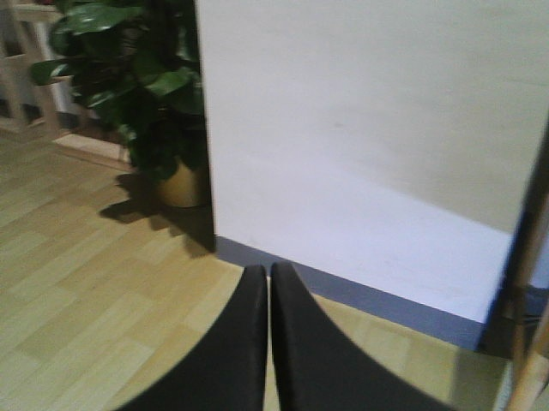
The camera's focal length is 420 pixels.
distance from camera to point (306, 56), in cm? about 95.7 cm
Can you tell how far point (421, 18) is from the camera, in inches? about 32.3 in
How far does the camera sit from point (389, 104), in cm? about 90.6 cm
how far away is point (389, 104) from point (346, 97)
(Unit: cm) about 9.9 cm
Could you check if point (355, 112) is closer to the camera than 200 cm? yes
